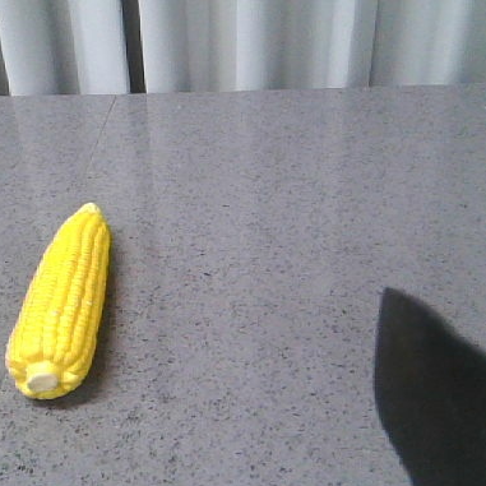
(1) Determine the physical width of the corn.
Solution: roughly 4.9 centimeters
